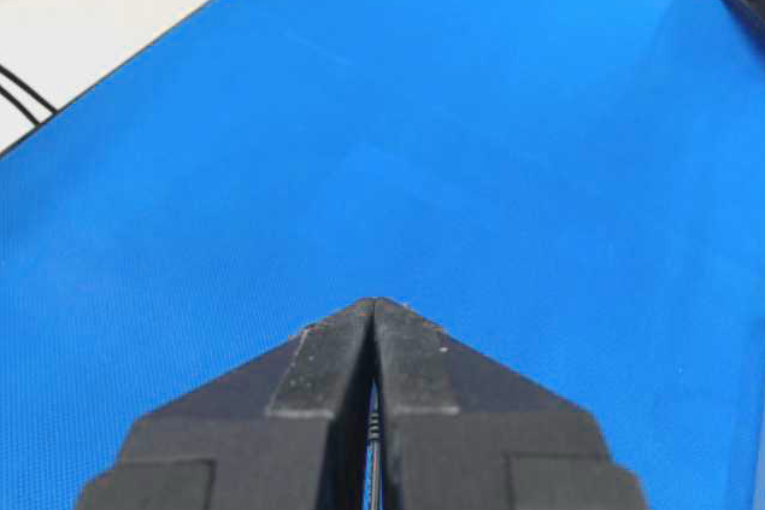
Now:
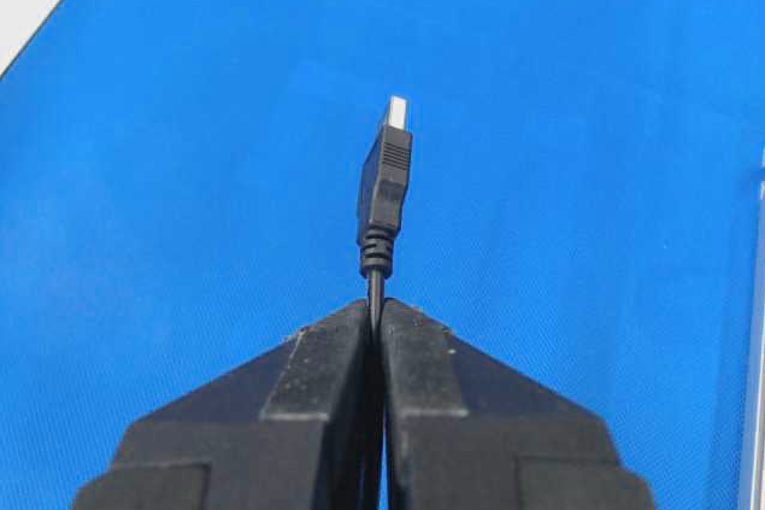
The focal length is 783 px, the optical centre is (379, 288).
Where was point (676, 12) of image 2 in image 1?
[701, 177]
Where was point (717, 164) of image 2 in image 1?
[733, 309]
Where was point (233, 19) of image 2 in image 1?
[306, 98]
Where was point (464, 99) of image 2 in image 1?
[507, 207]
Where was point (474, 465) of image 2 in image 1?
on the gripper
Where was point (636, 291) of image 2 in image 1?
[653, 405]
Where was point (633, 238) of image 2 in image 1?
[652, 357]
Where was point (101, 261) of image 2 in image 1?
[148, 275]
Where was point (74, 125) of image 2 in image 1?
[144, 154]
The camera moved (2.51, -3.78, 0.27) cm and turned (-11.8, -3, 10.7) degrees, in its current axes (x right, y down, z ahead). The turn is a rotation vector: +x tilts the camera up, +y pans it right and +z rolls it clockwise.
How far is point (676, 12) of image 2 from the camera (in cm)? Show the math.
In image 1: (701, 177)
Lens distortion: small
Corrected for the turn = (701, 177) rotated by (11.8, 3, -10.7) degrees = (727, -68)
Shift in y = -68 − 12 = -80 px
Pixels from centre = -68 − 288 = -356 px
Depth = (focal length × move down − pixels from centre × move ahead) ÷ shift = (783 × (-3.78) − (-356) × 0.27) ÷ (-80) = (-2959.74 − (-96.12)) ÷ (-80) = -2863.62 ÷ (-80) = 35.8 cm
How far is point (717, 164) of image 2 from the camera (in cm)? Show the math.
In image 1: (733, 309)
Lens distortion: small
Corrected for the turn = (733, 309) rotated by (11.8, 3, -10.7) degrees = (775, 71)
Shift in y = 71 − 164 = -93 px
Pixels from centre = 71 − 288 = -217 px
Depth = (focal length × move down − pixels from centre × move ahead) ÷ shift = (783 × (-3.78) − (-217) × 0.27) ÷ (-93) = (-2959.74 − (-58.59)) ÷ (-93) = -2901.15 ÷ (-93) = 31.2 cm
